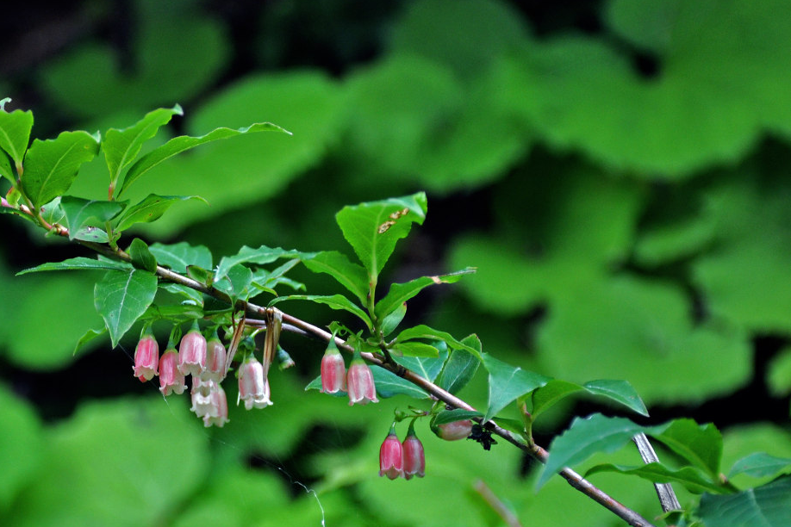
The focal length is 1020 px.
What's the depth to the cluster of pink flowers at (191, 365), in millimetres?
Estimated at 178 millimetres.
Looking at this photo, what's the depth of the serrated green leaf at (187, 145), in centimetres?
Looks like 16.8 centimetres.
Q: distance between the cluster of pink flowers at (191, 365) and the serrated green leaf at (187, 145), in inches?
roughly 1.5 inches
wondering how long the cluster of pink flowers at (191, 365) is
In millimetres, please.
That's around 23 millimetres.
